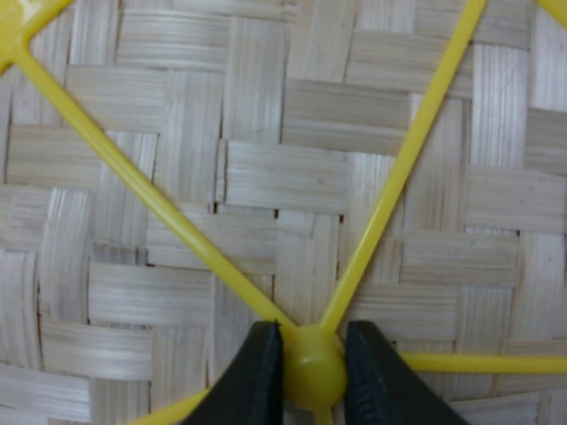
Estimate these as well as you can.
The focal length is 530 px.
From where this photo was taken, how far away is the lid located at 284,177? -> 11.1 cm
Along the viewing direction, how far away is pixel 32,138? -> 11.3 cm
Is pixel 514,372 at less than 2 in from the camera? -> No
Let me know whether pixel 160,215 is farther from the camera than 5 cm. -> Yes
